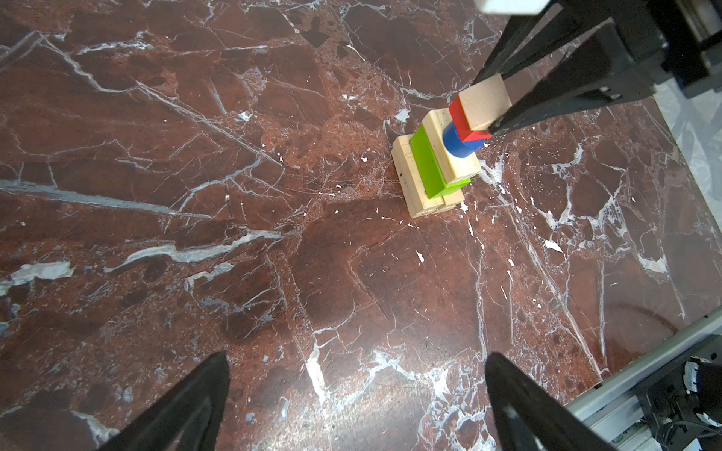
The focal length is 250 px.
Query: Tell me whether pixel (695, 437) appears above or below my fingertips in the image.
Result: Below
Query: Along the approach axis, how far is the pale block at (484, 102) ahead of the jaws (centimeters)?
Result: Approximately 13.2 centimeters
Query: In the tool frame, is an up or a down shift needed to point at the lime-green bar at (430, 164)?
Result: Up
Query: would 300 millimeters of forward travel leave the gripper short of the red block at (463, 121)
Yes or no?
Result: No
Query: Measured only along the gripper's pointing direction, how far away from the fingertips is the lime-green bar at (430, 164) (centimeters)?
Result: Approximately 17.2 centimeters
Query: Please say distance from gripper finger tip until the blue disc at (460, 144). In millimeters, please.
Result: Approximately 174 millimeters
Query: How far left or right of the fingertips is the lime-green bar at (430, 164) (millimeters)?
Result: 69 millimeters right
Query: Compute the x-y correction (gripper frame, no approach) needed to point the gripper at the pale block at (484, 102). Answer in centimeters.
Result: 9.0 centimeters right, 8.0 centimeters up
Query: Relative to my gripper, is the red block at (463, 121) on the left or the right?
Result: Right
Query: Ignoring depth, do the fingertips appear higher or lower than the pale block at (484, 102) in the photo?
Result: Lower
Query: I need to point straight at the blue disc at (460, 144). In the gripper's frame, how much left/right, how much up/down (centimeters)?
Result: 8.3 centimeters right, 5.1 centimeters up
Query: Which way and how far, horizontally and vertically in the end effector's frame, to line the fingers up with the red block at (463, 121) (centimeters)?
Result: 8.1 centimeters right, 6.7 centimeters up
